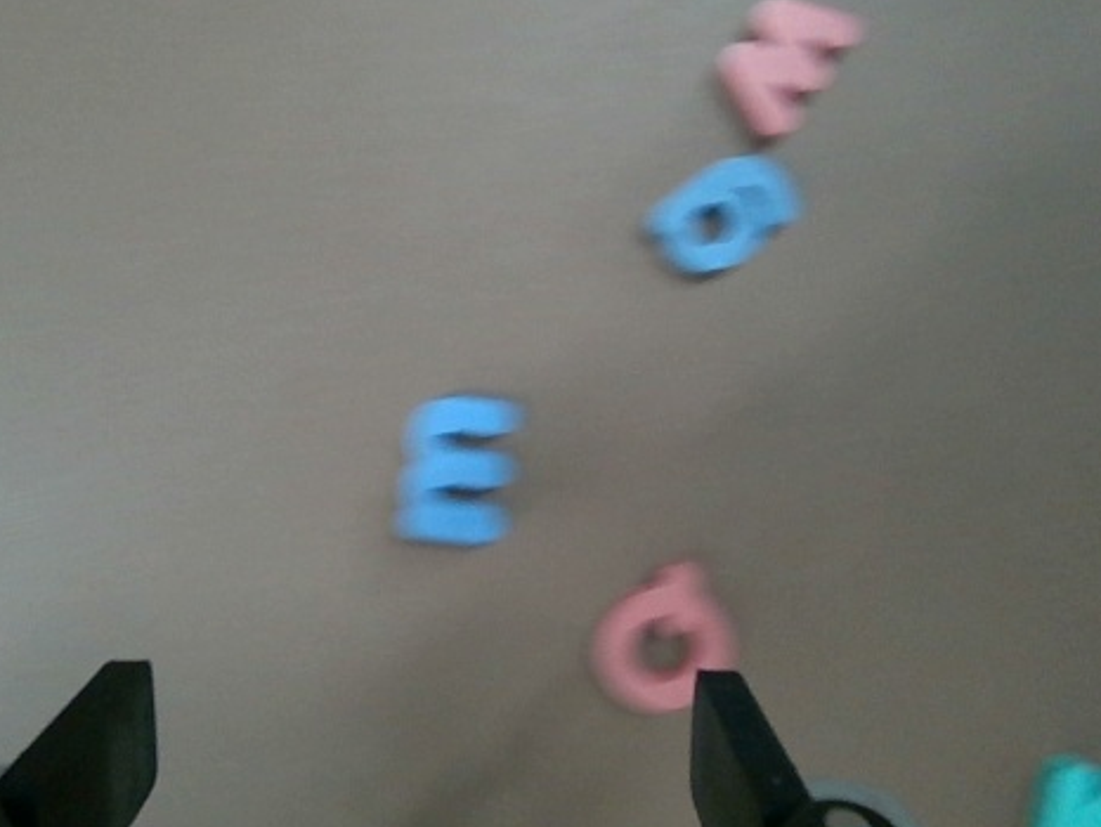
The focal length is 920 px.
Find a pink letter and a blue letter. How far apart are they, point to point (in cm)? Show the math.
Pink letter: pixel (660, 634), depth ~ 24.3 cm
Blue letter: pixel (461, 471), depth ~ 23.3 cm
Offset in the image plane ~ 6.9 cm
Depth offset = 24.3 - 23.3 = 1.0 cm
Straight-line distance = sqrt(offset in the image plane**2 + depth offset**2) = sqrt(6.9**2 + 1.0**2) = 7.0 cm
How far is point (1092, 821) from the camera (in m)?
0.24
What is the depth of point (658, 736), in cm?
24.5
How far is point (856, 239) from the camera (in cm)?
24.3
